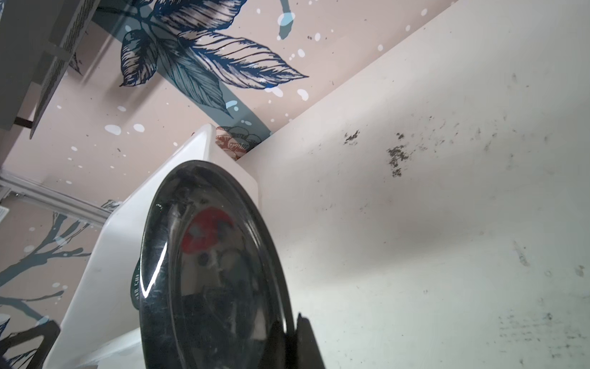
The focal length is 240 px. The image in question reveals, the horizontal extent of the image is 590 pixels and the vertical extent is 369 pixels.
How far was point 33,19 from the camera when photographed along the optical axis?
0.837 feet

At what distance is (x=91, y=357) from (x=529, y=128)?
0.578 m

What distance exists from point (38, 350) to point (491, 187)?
49.5 centimetres

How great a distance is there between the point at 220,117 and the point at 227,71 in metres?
0.105

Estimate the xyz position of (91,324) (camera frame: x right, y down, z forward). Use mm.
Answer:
(-416, 267, 473)

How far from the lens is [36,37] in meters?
0.268

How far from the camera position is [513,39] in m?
0.305

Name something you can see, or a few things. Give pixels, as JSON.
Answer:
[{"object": "glossy black plate", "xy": [208, 278]}]

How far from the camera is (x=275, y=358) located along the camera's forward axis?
6.9 centimetres

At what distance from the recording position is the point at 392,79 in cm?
40.3

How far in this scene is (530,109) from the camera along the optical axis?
0.258m

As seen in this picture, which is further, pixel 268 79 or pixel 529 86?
pixel 268 79

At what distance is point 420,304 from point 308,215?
0.189 m

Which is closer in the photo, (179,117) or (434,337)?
(434,337)

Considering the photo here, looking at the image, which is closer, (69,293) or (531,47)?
(531,47)

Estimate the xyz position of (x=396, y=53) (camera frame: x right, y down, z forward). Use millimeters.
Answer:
(175, -210, 425)

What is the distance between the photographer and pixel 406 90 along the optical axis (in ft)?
1.228

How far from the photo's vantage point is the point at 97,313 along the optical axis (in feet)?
1.604
